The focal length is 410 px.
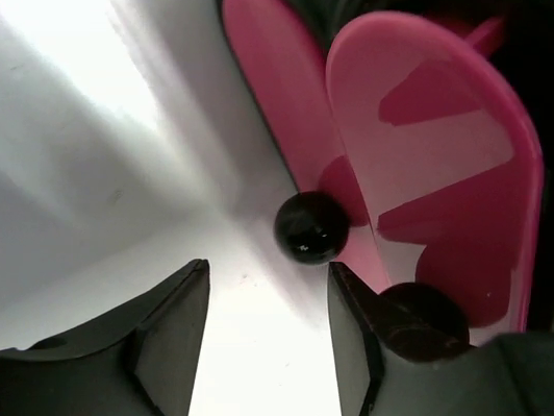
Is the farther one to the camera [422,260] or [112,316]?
[422,260]

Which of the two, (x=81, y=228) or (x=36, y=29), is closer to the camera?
(x=36, y=29)

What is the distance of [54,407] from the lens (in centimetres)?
5.4

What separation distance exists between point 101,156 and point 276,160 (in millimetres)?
76

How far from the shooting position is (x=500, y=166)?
0.078 m

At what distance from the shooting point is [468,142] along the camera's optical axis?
81 millimetres

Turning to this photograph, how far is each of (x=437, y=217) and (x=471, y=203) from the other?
0.53 inches

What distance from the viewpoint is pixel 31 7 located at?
11.6 centimetres

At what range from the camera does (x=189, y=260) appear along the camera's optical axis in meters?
0.183

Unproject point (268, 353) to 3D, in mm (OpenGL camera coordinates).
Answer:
(-5, -90, -248)

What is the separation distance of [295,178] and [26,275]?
0.362 feet

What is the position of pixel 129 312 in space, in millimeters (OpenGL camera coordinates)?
(-34, -24, -94)

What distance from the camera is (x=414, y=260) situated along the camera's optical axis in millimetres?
127

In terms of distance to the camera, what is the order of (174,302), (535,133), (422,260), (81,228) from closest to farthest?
(535,133) < (174,302) < (422,260) < (81,228)

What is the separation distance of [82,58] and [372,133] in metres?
0.091

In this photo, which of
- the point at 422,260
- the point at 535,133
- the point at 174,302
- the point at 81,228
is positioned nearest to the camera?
the point at 535,133

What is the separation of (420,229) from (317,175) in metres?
0.055

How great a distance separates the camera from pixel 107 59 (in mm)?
132

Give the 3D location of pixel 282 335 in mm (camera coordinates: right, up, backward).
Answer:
(4, -78, -248)

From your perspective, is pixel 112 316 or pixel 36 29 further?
pixel 36 29

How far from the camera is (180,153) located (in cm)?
16.0

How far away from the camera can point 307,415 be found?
313mm

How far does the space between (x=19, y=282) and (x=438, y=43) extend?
0.150 metres
